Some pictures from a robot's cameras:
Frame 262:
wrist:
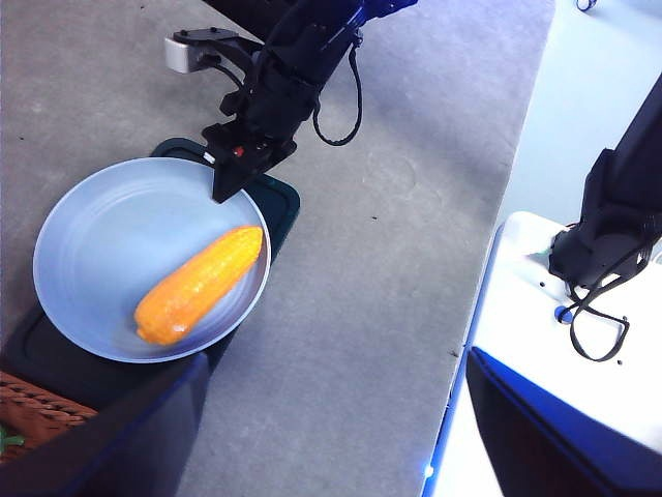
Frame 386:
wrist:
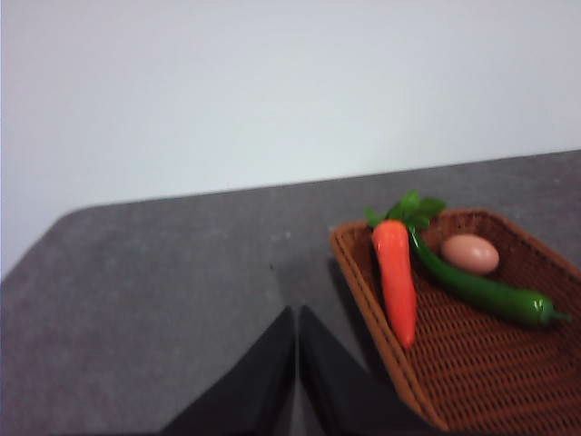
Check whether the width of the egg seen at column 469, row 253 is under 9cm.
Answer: Yes
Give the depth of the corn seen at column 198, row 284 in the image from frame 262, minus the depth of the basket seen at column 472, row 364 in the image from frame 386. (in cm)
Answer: 6.2cm
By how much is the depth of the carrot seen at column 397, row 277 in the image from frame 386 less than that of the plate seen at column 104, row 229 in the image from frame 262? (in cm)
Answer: 6.2cm
